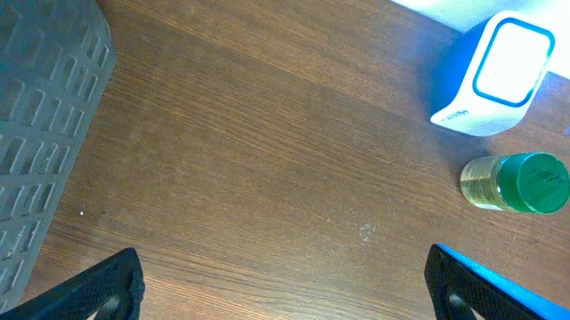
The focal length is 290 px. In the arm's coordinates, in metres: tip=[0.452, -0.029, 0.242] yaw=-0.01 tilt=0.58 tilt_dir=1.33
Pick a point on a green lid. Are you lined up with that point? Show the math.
Green lid: at (533, 180)
Going straight down, the gripper lands at: (253, 211)
Error right in the picture ≈ 0.286 m
Error up in the picture ≈ 0.037 m
Picture right, in the arm's axes = (cos(yaw), sin(yaw)) = (cos(-0.01), sin(-0.01)) = (1.000, -0.010)
Picture up, in the arm's axes = (-sin(yaw), cos(yaw)) = (0.010, 1.000)
Move = error right × picture right + error up × picture up = 0.286 × (1.000, -0.010) + 0.037 × (0.010, 1.000) = (0.286, 0.034) m
Target = tip + move = (0.452, -0.029) + (0.286, 0.034) = (0.738, 0.005) m
Length of the move = √(0.286² + 0.034²) = 0.288 m
Lined up (within 0.02 m)? 0.288 ≥ 0.02, so no
